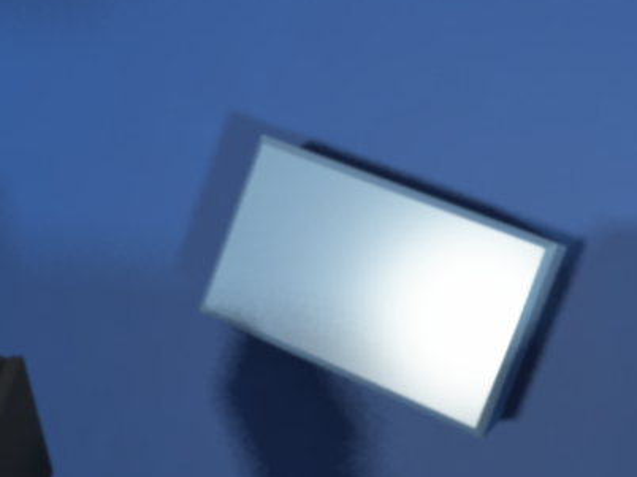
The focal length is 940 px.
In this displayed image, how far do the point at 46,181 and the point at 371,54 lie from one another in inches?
2.62

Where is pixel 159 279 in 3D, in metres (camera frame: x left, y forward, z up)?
(0.029, 0.169, -0.007)

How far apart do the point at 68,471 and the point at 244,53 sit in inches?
3.26

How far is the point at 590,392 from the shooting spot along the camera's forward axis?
144 millimetres

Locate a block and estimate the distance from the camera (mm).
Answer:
(382, 284), 137 mm

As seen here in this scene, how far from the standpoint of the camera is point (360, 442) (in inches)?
6.12

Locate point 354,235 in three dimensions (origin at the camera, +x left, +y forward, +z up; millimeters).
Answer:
(-5, 139, 0)

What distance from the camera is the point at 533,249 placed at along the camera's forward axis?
13.0 cm

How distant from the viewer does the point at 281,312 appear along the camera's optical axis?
142mm

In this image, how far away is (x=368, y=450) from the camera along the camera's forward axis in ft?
0.508

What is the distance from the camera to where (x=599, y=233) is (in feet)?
0.473

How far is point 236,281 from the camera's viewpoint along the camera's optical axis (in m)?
0.145

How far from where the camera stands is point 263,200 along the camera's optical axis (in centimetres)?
14.4
